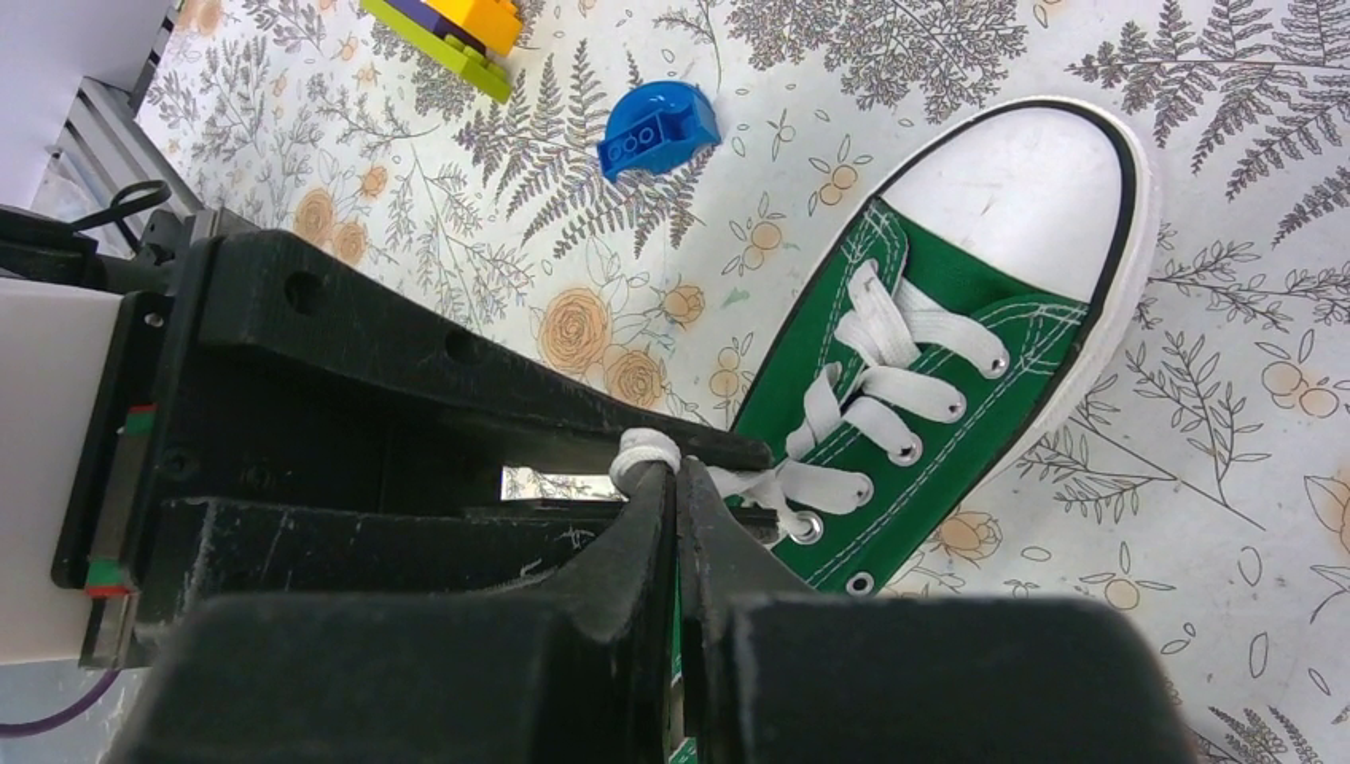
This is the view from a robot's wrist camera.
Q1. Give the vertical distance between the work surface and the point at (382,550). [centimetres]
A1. 17.2 centimetres

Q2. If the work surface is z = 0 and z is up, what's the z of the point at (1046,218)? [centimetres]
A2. 4.3 centimetres

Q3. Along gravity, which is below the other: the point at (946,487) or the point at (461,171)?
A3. the point at (461,171)

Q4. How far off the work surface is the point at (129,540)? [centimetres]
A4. 20.1 centimetres

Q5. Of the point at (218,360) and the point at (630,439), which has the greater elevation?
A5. the point at (218,360)

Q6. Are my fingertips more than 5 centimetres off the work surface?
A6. yes

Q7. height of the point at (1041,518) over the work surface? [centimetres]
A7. 0.0 centimetres

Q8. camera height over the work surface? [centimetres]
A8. 25.4 centimetres

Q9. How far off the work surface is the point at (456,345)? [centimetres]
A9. 15.4 centimetres

